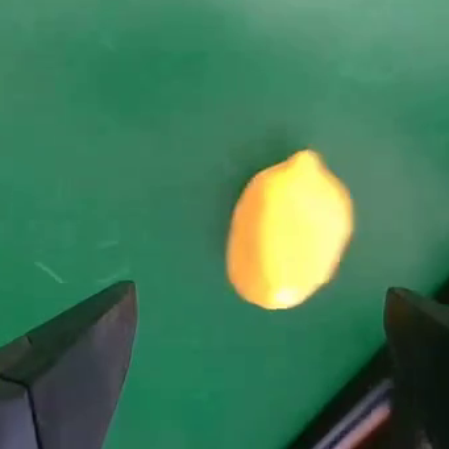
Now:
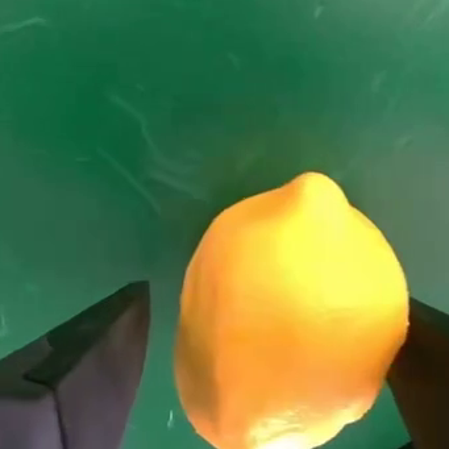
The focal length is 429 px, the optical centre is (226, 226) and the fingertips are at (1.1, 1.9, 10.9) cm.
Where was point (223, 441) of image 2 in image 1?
[256, 296]
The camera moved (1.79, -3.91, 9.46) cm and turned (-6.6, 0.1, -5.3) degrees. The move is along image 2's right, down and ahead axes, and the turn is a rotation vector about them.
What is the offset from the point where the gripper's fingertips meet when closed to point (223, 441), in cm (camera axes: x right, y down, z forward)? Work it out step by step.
Match in image 1: (256, 296)
Lens distortion: small
Without the rotation = (256, 296) rotated by (6.6, -0.1, 5.3) degrees = (251, 248)
Disparity in y = 248 − 441 = -193 px
Pixels from centre = 248 − 226 = 22 px
Depth = (focal length × move down − pixels from centre × move ahead) / disparity = (429 × (-3.91) − 22 × 9.46) / (-193) = (-1677.39 − 208.12) / (-193) = -1885.51 / (-193) = 9.8 cm
Right of the camera = (x − centre x) × depth / focal length = (223 − 226) × 9.8 / 429 = -0.1 cm
Down from the camera = (y − centre y) × depth / focal length = (441 − 226) × 9.8 / 429 = 4.9 cm
Offset = (right, down, depth) − fingertips = (-0.1, 4.9, 9.8) − (1.1, 1.9, 10.9) = (-1.2, 3.0, -1.1) cm
Would the fingertips close on that exact spot? no
